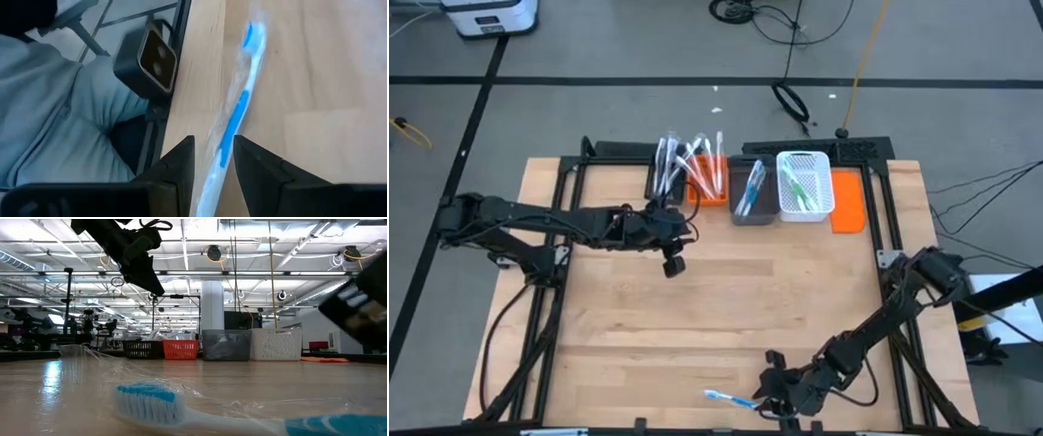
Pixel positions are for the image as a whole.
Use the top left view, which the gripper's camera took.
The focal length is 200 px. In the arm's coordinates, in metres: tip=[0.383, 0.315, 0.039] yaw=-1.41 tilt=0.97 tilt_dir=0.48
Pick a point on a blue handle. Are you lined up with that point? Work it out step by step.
Blue handle: at (233, 124)
Spot straight below the gripper: (226, 155)
Offset right in the image ≈ 0.007 m
Offset up in the image ≈ 0.022 m
Image right, in the arm's axes = (cos(yaw), sin(yaw)) = (cos(-1.41), sin(-1.41)) = (0.160, -0.987)
Image up, in the arm's axes = (-sin(yaw), cos(yaw)) = (0.987, 0.160)
Move = offset right × image right + offset up × image up = 0.007 × (0.160, -0.987) + 0.022 × (0.987, 0.160) = (0.023, -0.003) m
New position = tip + move = (0.383, 0.315) + (0.023, -0.003) = (0.406, 0.312) m
Distance to move = √(0.023² + (-0.003)²) = 0.023 m
Lined up (within 0.02 m)? 0.023 ≥ 0.02, so no
